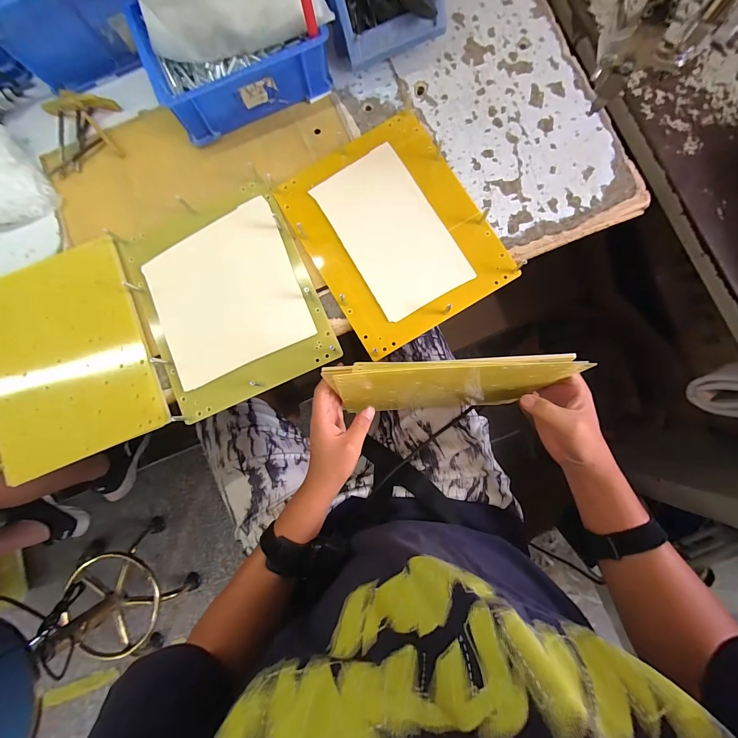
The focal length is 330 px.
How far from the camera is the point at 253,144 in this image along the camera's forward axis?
1.355ft

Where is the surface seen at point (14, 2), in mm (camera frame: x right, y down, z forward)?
(-370, -383, 344)

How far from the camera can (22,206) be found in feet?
1.32

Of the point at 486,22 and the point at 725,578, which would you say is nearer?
the point at 486,22

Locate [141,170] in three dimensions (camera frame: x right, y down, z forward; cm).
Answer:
(-28.7, -25.0, 41.5)

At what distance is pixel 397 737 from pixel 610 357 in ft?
2.95

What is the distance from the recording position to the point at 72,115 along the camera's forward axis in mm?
417

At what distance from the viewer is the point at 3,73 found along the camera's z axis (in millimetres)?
403

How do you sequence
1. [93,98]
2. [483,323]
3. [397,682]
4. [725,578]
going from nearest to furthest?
[397,682] < [93,98] < [725,578] < [483,323]

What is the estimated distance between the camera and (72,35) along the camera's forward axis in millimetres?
383

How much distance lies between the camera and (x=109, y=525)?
111.6 cm

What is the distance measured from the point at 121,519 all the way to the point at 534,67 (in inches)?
61.36

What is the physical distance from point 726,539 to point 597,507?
32.4 centimetres

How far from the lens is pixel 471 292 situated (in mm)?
373

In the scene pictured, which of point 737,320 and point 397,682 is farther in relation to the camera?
point 737,320

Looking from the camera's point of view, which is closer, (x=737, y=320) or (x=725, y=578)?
(x=737, y=320)

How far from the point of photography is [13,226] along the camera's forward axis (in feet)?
1.37

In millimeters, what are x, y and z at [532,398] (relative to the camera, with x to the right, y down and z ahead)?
(182, 33, 366)

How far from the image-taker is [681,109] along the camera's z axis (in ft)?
1.30

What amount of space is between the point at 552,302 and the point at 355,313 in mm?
750

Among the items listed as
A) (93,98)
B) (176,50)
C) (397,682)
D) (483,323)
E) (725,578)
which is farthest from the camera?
(483,323)

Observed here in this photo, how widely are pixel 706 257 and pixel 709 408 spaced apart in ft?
0.76

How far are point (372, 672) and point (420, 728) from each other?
45 mm
